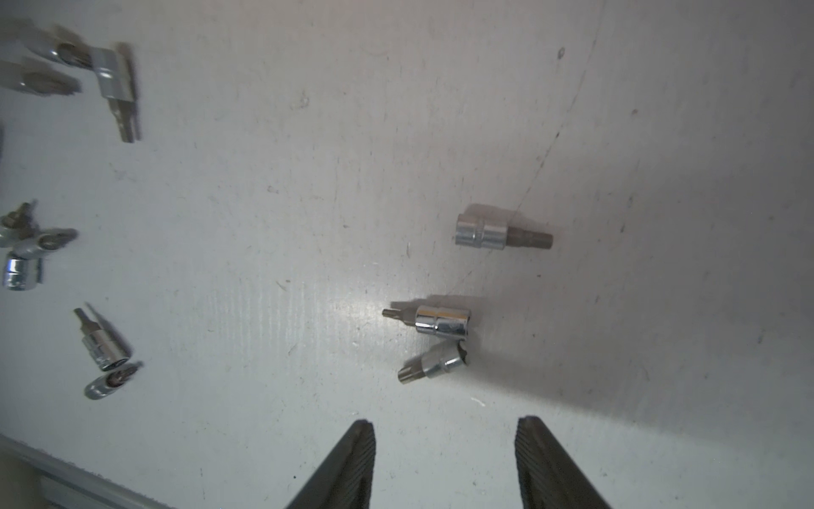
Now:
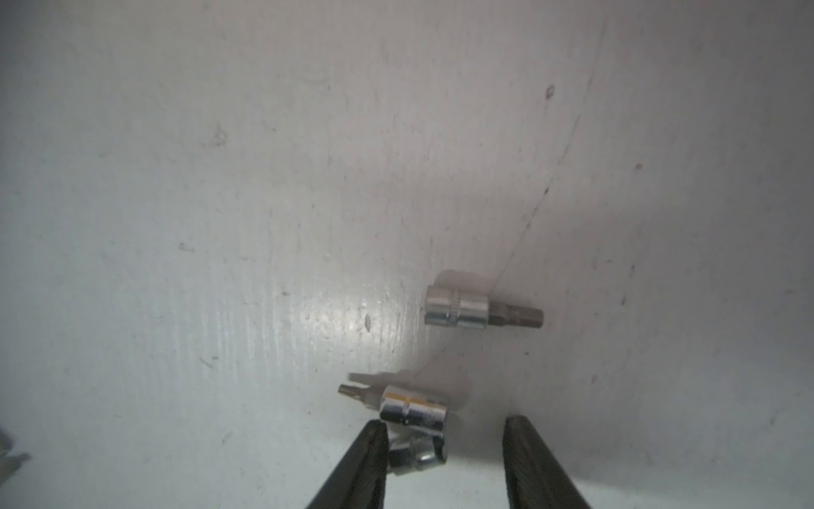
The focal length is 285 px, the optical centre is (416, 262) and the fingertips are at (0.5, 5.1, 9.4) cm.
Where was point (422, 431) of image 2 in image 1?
[449, 337]
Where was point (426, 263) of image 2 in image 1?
[458, 198]
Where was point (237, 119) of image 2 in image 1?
[317, 86]
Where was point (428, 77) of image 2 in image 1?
[465, 46]
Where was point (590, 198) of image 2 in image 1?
[594, 140]
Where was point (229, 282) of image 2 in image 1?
[303, 217]
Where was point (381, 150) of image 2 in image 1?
[426, 106]
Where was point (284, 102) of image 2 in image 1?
[353, 71]
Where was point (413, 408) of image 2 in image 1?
[441, 321]
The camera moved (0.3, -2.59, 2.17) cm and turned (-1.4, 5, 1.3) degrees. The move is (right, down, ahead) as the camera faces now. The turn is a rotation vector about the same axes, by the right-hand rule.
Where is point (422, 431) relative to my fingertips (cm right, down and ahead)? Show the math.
Match in image 1: (449, 337)
Lens distortion: small
With the camera's turn undone = (449, 337) rotated by (1.4, -5, -1.3) degrees = (425, 329)
Shift in y = 329 - 431 = -102 px
Pixels from centre = 329 - 262 = 67 px
Depth = (focal length * move down - pixels from centre * move ahead) / shift = (285 * (-2.59) - 67 * 2.17) / (-102) = (-738.15 - 145.39) / (-102) = -883.54 / (-102) = 8.7 cm
Right of the camera ~ 0.2 cm
Down from the camera ~ 4.8 cm
Offset = (right, down, depth) - fingertips = (0.2, 4.8, 8.7) - (0.5, 5.1, 9.4) = (-0.3, -0.3, -0.7) cm
Between the fingers? yes
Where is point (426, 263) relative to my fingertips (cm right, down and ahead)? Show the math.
Match in image 1: (458, 198)
Lens distortion: small
With the camera's turn undone = (458, 198) rotated by (1.4, -5, -1.3) degrees = (431, 191)
Shift in y = 191 - 263 = -72 px
Pixels from centre = 191 - 262 = -71 px
Depth = (focal length * move down - pixels from centre * move ahead) / shift = (285 * (-2.59) - (-71) * 2.17) / (-72) = (-738.15 - (-154.07)) / (-72) = -584.08 / (-72) = 8.1 cm
Right of the camera = (x - centre x) * depth / focal length = (426 - 416) * 8.1 / 285 = 0.3 cm
Down from the camera = (y - centre y) * depth / focal length = (263 - 262) * 8.1 / 285 = 0.0 cm
Offset = (right, down, depth) - fingertips = (0.3, 0.0, 8.1) - (0.5, 5.1, 9.4) = (-0.2, -5.1, -1.3) cm
Between the fingers? no
